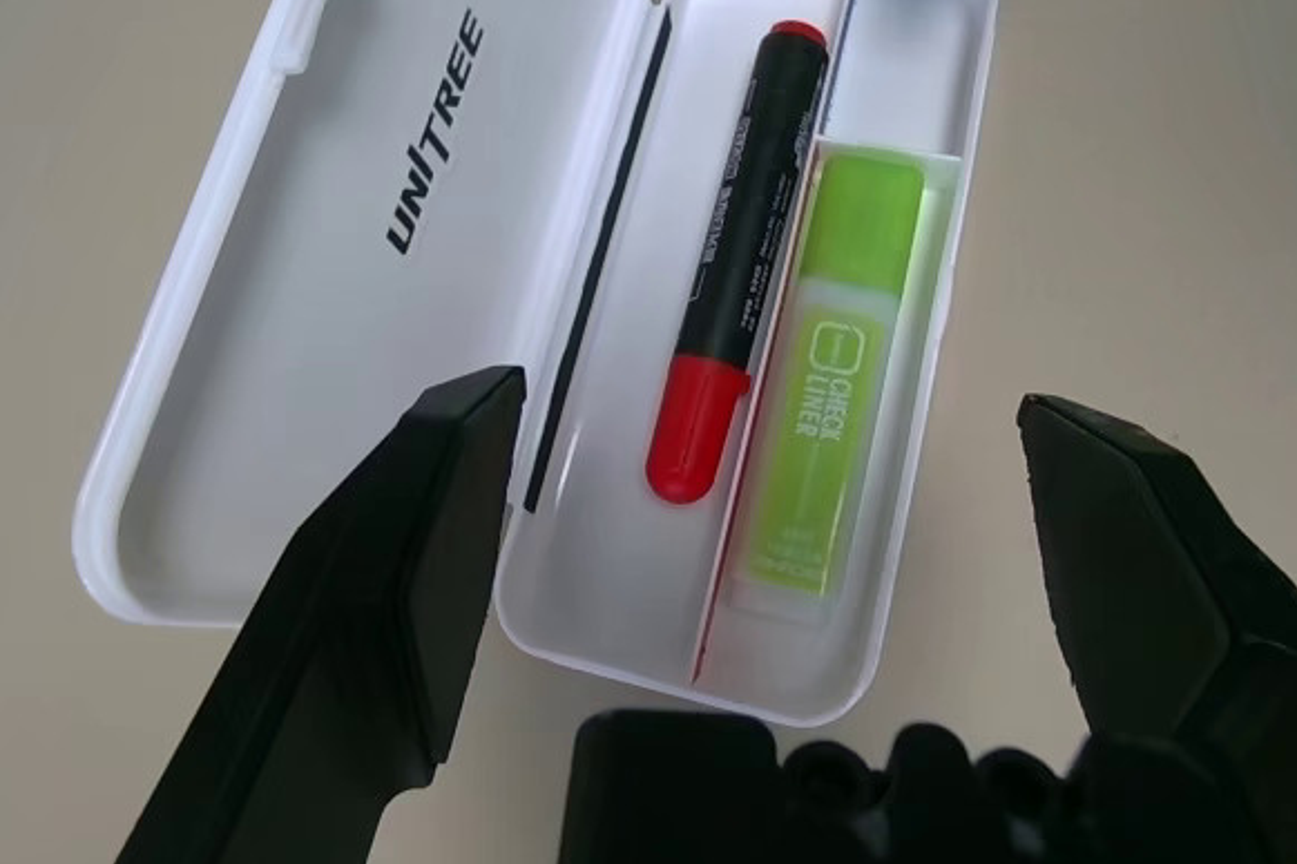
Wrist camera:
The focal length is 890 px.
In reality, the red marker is 1.7 cm wide.
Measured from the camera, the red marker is 20.2 cm away.
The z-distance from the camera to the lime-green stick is 19.6 cm.
